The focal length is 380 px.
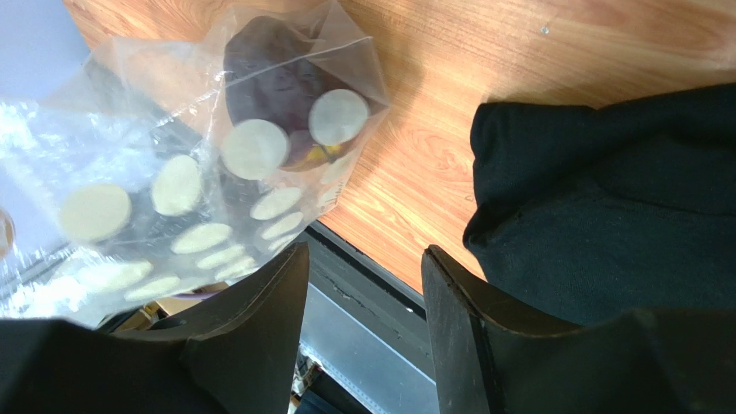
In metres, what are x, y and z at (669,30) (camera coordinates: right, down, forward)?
(0.097, -0.057, 0.121)

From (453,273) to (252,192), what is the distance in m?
0.115

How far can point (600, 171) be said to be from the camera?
0.463 feet

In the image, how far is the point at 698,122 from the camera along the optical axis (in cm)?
12.3

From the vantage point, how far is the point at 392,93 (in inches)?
8.40

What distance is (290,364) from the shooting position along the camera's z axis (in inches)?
4.52

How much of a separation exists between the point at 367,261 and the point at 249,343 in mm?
303

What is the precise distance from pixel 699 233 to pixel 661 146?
4.3 cm

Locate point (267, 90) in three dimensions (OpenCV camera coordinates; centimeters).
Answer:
(-4.3, -5.0, 16.0)

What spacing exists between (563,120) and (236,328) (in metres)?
0.138

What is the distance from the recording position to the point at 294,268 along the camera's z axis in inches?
4.78

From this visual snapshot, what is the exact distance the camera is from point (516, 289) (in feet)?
0.749

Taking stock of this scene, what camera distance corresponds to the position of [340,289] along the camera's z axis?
457 millimetres

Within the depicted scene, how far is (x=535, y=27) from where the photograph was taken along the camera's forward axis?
0.145 meters

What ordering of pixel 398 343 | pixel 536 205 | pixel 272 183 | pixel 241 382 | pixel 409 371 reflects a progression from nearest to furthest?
pixel 241 382, pixel 536 205, pixel 272 183, pixel 398 343, pixel 409 371

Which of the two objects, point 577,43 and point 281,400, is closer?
point 281,400

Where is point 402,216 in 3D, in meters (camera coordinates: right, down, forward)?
(0.026, 0.007, 0.286)

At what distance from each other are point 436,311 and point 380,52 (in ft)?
0.469

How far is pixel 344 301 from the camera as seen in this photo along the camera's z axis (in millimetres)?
476

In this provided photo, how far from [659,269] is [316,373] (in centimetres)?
98.9

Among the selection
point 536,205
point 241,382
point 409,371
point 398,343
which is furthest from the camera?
point 409,371

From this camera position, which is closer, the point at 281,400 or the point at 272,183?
the point at 281,400

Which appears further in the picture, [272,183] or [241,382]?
[272,183]
